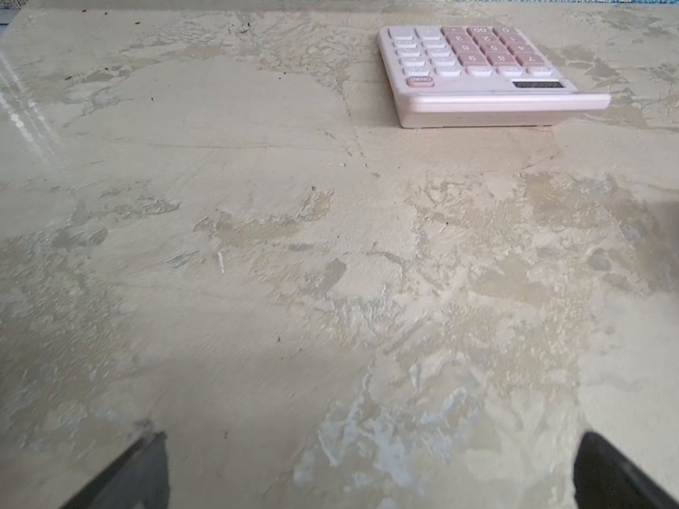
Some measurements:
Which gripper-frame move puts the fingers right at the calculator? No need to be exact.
The fingertips need to go 2 inches to the right, 2 inches up and 8 inches forward.
